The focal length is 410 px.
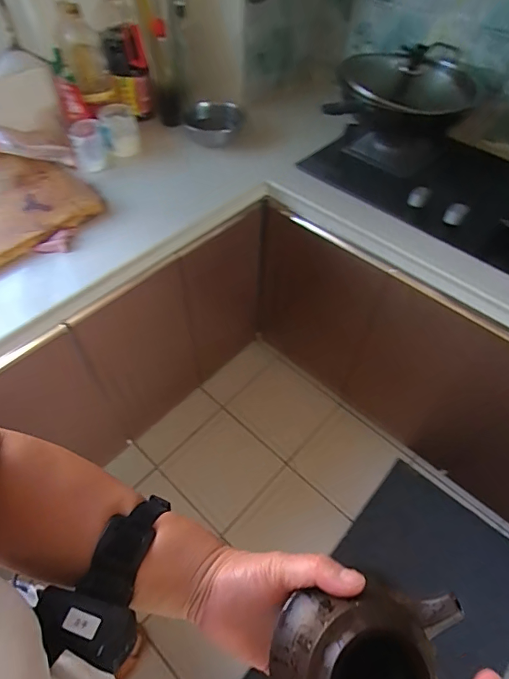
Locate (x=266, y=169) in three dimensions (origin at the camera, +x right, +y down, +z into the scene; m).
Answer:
(0.033, -0.446, 1.076)

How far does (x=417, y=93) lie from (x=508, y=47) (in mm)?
239

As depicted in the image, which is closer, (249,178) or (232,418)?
(249,178)

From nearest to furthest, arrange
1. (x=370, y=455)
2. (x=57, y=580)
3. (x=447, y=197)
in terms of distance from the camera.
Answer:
(x=57, y=580) → (x=447, y=197) → (x=370, y=455)

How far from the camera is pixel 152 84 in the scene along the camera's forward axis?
114.5 cm

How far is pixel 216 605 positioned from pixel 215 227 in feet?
2.726

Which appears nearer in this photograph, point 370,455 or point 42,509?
point 42,509

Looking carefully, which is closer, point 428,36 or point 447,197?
point 447,197

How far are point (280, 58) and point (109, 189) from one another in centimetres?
66.2

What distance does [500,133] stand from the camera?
1.240 meters

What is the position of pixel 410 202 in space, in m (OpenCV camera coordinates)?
(0.354, -0.310, 0.934)

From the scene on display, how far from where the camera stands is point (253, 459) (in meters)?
1.374

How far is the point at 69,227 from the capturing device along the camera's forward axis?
33.91 inches

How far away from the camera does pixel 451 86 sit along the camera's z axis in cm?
105.2

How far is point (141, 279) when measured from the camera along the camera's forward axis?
91.2 centimetres

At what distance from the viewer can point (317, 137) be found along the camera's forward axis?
102.5 centimetres

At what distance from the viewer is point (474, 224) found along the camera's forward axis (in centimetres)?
94.2

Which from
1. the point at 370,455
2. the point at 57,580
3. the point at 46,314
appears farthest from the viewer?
the point at 370,455

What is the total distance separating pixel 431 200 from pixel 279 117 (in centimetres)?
45.8

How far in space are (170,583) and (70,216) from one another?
0.792 m

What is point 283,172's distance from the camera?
3.509ft

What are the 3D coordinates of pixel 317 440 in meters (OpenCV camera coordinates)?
(0.213, 0.339, 1.390)

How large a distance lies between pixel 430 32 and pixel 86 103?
93.1 centimetres
